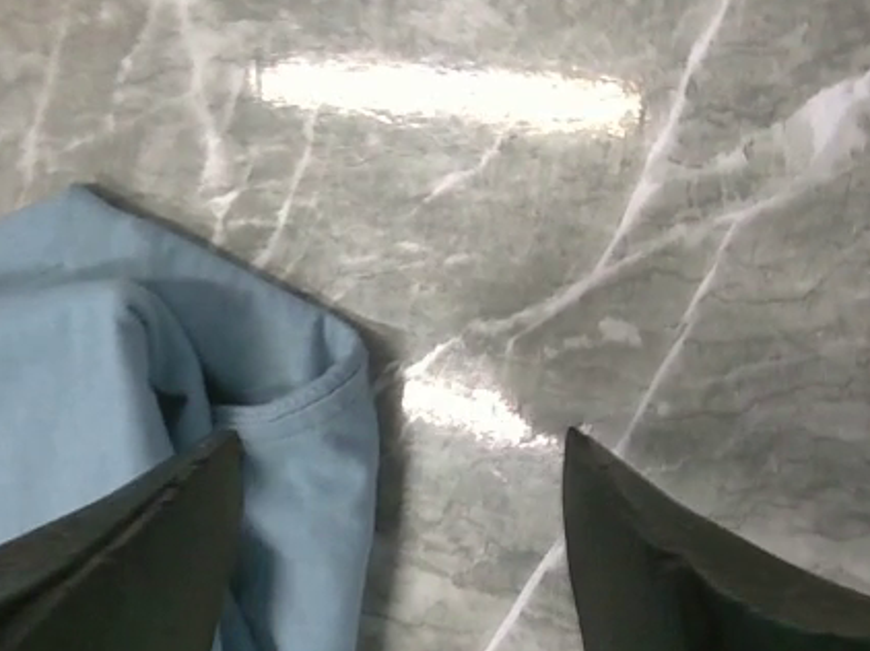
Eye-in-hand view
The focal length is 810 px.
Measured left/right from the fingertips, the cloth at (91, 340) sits 2.9 inches left.
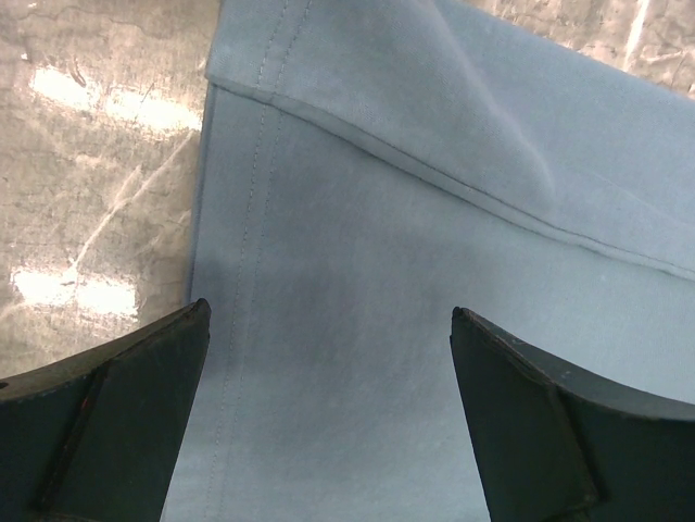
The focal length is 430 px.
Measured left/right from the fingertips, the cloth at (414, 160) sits 1.3 inches right.
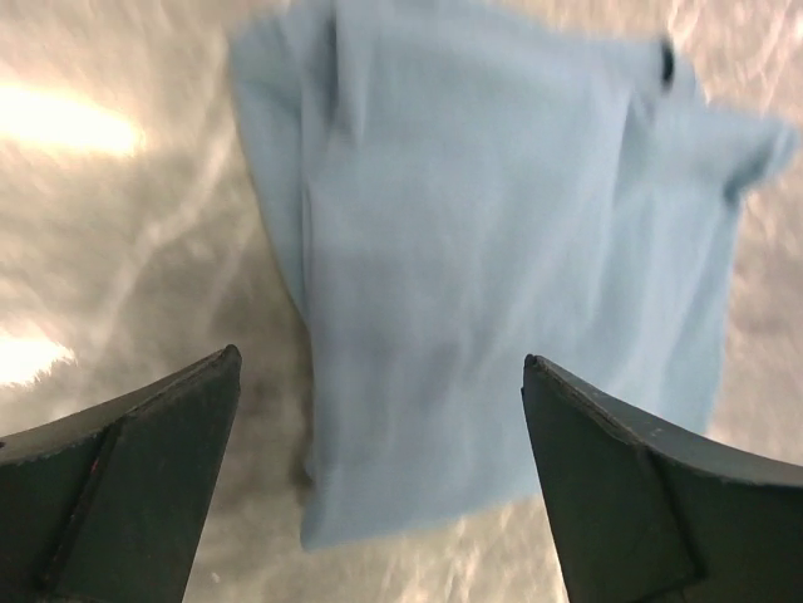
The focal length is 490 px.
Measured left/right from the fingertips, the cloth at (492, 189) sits 1.8 inches right.
